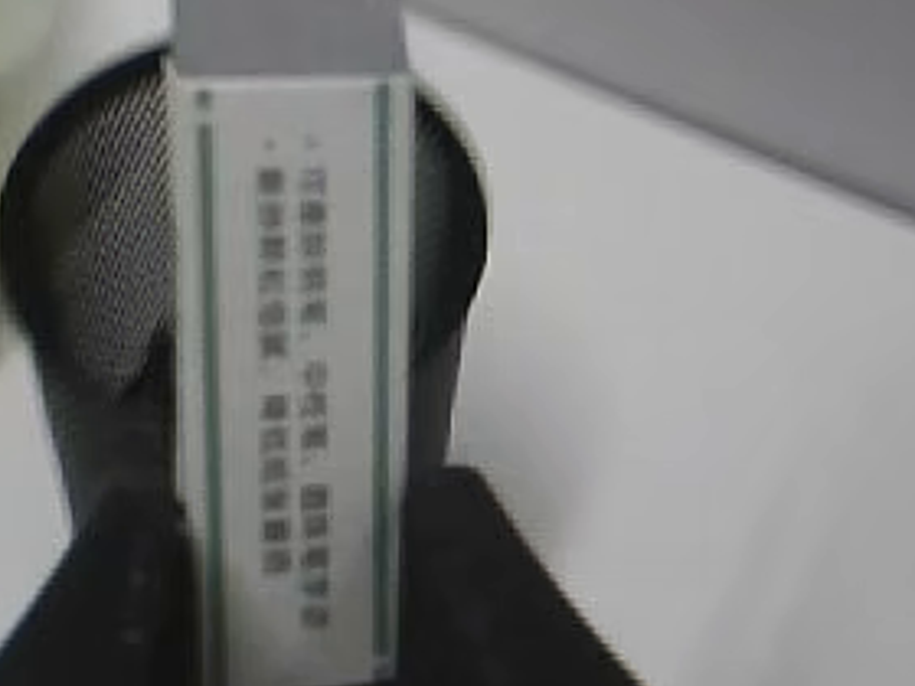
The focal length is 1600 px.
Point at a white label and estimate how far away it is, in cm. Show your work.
Location: (285, 298)
Edge pixels: (178, 385), (406, 385)
Span in pixels = 406 - 178 = 228 px
True span ≈ 1.5 cm
Depth = focal length * true span / span in pixels = 1600 * 1.5 / 228 = 10.5 cm
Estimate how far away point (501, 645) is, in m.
0.09
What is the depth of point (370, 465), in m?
0.11
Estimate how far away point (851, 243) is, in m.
0.38
